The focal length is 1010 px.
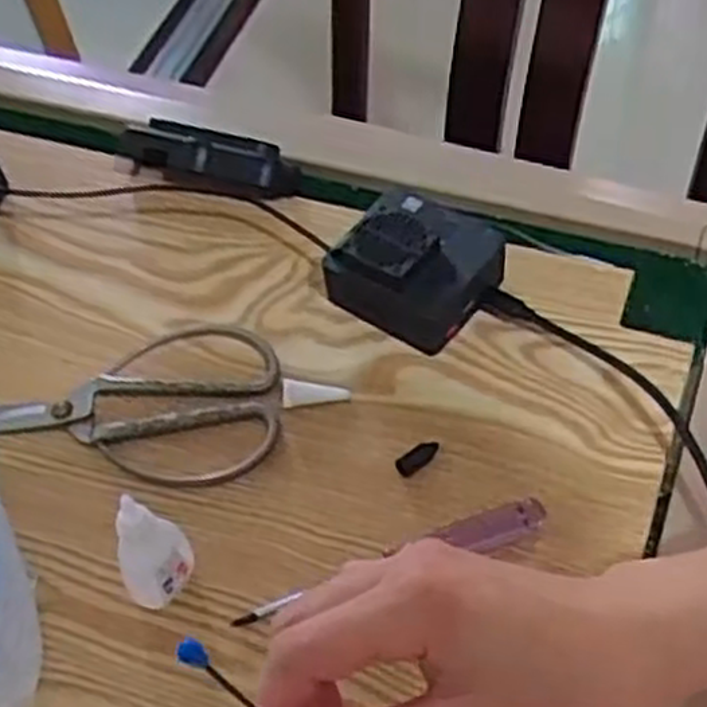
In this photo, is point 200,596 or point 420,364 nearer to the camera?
point 200,596

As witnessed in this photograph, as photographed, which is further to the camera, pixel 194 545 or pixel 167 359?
pixel 167 359

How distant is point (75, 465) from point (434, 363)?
0.194m

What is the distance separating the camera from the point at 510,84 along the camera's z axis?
3.515 feet

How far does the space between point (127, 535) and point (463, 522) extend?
0.157 meters

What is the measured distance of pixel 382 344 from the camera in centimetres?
55.2

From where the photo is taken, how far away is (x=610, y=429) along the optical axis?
50.8 centimetres

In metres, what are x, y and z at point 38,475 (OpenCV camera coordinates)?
(-0.161, 0.063, 0.524)

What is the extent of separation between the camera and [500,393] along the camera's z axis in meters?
0.528

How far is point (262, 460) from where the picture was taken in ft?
1.683

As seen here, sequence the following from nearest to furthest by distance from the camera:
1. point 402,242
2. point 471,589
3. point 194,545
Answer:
point 471,589, point 194,545, point 402,242

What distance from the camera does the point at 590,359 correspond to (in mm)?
525

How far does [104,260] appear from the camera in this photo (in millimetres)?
610

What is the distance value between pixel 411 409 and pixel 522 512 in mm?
89

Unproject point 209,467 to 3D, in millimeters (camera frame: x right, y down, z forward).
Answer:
(-73, 58, 514)

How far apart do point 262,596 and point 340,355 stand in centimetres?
14.4

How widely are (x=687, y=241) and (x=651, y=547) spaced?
0.198 metres

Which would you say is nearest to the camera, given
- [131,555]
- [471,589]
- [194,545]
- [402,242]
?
[471,589]

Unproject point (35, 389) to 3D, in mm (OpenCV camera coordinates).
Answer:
(-172, 21, 561)

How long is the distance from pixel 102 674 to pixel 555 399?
0.261m

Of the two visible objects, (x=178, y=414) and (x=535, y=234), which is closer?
(x=178, y=414)

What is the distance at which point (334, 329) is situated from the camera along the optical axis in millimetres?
563

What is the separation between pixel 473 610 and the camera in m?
0.284
